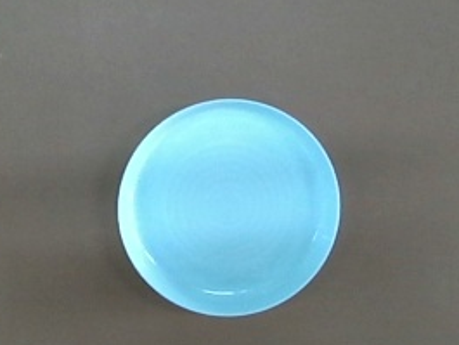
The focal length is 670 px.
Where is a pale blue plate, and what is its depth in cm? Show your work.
Pixel: (227, 196)
Endpoints: (151, 285), (306, 131)
Size in pixels = √((306 − 151)² + (285 − 131)²) = 218 px
Actual size ≈ 18.4 cm
Depth = focal length × actual size ÷ size in pixels = 670 × 18.4 ÷ 218 = 56.6 cm
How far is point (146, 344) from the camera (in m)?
0.590
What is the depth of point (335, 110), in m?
0.565
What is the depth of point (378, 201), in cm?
57.5
